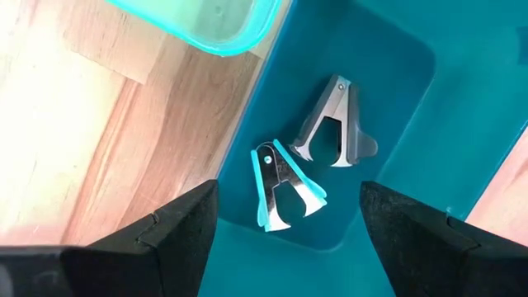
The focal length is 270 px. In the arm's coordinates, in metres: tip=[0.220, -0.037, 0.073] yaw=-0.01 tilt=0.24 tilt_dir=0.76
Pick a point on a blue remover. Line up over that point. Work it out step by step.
Blue remover: at (283, 171)
Going straight down, the gripper lands at: (264, 164)
Error right in the image ≈ 0.011 m
Error up in the image ≈ -0.005 m
Image right, in the arm's axes = (cos(yaw), sin(yaw)) = (cos(-0.01), sin(-0.01)) = (1.000, -0.010)
Image up, in the arm's axes = (-sin(yaw), cos(yaw)) = (0.010, 1.000)
Move = error right * image right + error up * image up = 0.011 * (1.000, -0.010) + (-0.005) * (0.010, 1.000) = (0.011, -0.005) m
Target = tip + move = (0.220, -0.037) + (0.011, -0.005) = (0.231, -0.042) m
Length of the move = sqrt(0.011^2 + (-0.005)^2) = 0.012 m
Already lined up (within 0.02 m)? 0.012 < 0.02, so yes
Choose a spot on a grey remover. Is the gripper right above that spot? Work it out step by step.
Grey remover: at (337, 101)
Going straight down, the gripper lands at: (264, 164)
Error right in the image ≈ 0.044 m
Error up in the image ≈ 0.039 m
Image right, in the arm's axes = (cos(yaw), sin(yaw)) = (cos(-0.01), sin(-0.01)) = (1.000, -0.010)
Image up, in the arm's axes = (-sin(yaw), cos(yaw)) = (0.010, 1.000)
Move = error right * image right + error up * image up = 0.044 * (1.000, -0.010) + 0.039 * (0.010, 1.000) = (0.044, 0.039) m
Target = tip + move = (0.220, -0.037) + (0.044, 0.039) = (0.264, 0.002) m
Length of the move = sqrt(0.044^2 + 0.039^2) = 0.059 m
Lined up (within 0.02 m)? 0.059 >= 0.02, so no
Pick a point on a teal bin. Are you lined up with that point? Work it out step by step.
Teal bin: at (412, 115)
Going straight down, the gripper lands at: (264, 164)
Error right in the image ≈ 0.109 m
Error up in the image ≈ 0.029 m
Image right, in the arm's axes = (cos(yaw), sin(yaw)) = (cos(-0.01), sin(-0.01)) = (1.000, -0.010)
Image up, in the arm's axes = (-sin(yaw), cos(yaw)) = (0.010, 1.000)
Move = error right * image right + error up * image up = 0.109 * (1.000, -0.010) + 0.029 * (0.010, 1.000) = (0.109, 0.028) m
Target = tip + move = (0.220, -0.037) + (0.109, 0.028) = (0.329, -0.009) m
Length of the move = sqrt(0.109^2 + 0.028^2) = 0.113 m
Lined up (within 0.02 m)? 0.113 >= 0.02, so no
